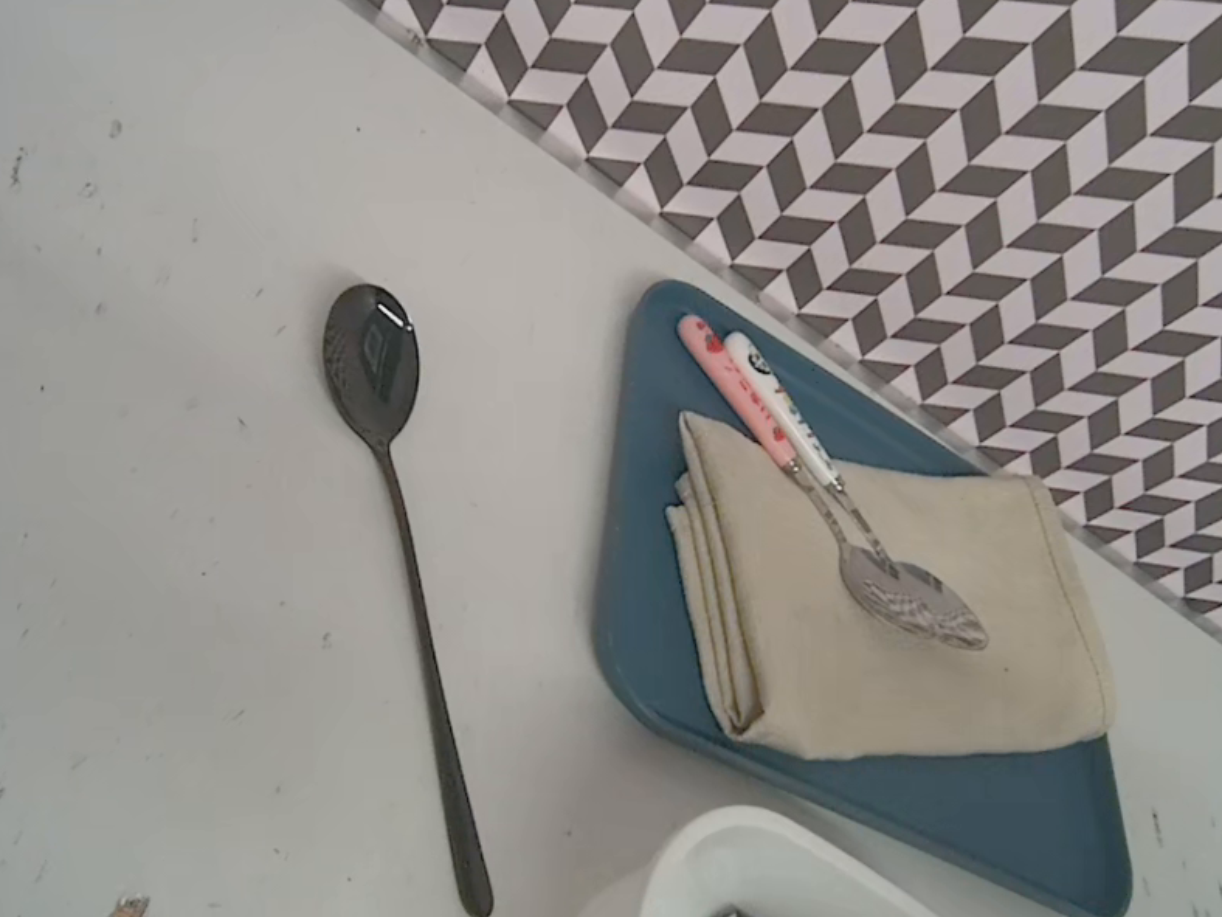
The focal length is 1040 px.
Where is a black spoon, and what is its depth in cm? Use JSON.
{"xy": [368, 340], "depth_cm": 39.6}
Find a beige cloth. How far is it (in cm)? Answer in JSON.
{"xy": [822, 683], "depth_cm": 43.0}
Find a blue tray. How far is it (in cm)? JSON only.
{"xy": [1019, 820], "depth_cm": 48.8}
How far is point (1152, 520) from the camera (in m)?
0.66
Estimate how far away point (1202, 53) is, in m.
0.46
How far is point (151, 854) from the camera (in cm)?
29.1
